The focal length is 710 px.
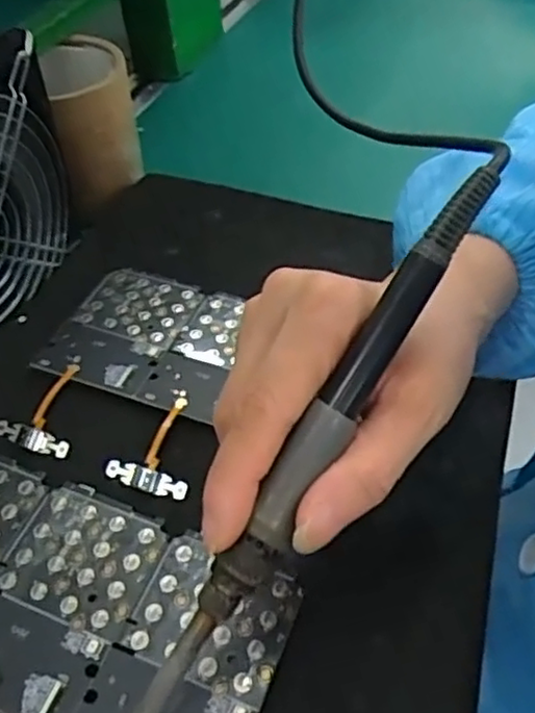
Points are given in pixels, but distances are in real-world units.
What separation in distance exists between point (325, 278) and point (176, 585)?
0.127 meters

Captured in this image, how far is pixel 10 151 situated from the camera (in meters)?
0.332

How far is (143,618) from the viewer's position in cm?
26.0

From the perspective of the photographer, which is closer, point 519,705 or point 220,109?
point 519,705

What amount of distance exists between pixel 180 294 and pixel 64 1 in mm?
250

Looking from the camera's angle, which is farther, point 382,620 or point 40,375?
point 40,375

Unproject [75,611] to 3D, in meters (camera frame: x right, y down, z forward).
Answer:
(-0.069, 0.091, 0.261)

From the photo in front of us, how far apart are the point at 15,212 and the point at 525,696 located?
322 mm

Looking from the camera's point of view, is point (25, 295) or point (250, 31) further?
point (250, 31)

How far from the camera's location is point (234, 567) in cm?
21.7

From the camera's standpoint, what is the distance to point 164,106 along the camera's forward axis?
1.833 ft

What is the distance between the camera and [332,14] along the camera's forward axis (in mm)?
651

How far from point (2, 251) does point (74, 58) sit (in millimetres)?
165

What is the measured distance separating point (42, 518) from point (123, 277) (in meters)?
0.141

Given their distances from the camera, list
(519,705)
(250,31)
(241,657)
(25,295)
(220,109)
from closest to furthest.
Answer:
(241,657) → (519,705) → (25,295) → (220,109) → (250,31)

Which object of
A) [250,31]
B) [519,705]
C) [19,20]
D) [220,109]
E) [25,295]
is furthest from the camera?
[250,31]

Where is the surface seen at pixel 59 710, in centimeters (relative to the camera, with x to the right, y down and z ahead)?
(-6.8, 11.6, 24.1)

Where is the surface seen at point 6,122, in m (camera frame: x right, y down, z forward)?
(-0.120, -0.108, 0.321)

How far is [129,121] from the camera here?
0.432m

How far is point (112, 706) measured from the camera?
24.2 cm

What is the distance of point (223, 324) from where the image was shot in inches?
13.87

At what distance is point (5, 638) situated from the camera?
255mm
